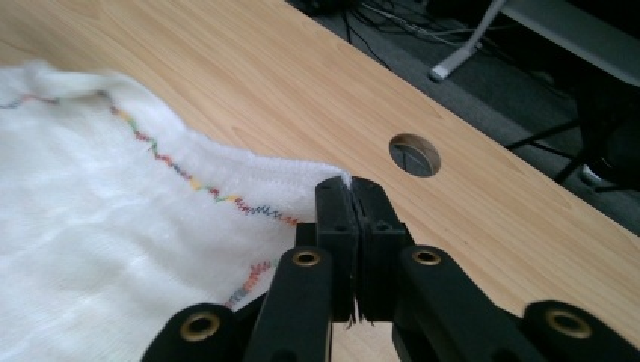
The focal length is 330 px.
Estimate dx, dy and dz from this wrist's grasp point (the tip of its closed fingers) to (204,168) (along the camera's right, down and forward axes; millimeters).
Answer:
(-84, -15, 102)

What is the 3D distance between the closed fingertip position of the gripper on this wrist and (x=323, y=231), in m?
0.036

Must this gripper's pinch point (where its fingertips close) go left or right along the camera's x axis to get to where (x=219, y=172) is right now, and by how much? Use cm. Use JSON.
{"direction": "left", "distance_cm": 7.3}

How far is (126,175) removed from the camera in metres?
0.209

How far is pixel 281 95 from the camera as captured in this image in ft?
0.963

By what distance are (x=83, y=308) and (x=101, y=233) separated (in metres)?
0.041

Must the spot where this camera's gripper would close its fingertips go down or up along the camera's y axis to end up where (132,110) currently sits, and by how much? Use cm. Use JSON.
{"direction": "up", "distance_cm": 5.5}

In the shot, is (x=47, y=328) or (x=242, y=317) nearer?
(x=242, y=317)

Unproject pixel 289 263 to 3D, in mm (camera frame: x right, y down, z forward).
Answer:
(-6, 17, 68)

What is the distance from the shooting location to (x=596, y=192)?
1362 mm

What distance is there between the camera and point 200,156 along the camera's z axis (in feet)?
0.718

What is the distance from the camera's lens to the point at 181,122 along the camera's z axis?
0.758ft

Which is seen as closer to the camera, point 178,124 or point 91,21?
point 178,124

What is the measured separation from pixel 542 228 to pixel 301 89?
9.61 inches

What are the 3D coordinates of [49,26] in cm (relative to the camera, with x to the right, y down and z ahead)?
(-22.8, -13.0, 27.4)

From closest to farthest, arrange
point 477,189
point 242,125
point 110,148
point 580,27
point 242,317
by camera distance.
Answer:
point 242,317 < point 110,148 < point 242,125 < point 477,189 < point 580,27

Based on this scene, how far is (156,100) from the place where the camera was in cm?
23.0

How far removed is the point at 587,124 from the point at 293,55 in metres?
0.934

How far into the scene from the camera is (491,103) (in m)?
1.557

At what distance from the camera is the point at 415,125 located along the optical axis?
0.314m

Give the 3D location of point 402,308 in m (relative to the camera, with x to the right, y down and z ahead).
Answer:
(0.018, 0.028, 0.071)

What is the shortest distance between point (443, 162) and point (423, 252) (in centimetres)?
24.4

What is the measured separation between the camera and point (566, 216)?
0.294 m

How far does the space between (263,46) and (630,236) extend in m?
0.389

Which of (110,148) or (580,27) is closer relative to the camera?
(110,148)

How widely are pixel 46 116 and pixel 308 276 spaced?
0.236 metres

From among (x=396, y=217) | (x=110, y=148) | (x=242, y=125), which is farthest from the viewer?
(x=242, y=125)
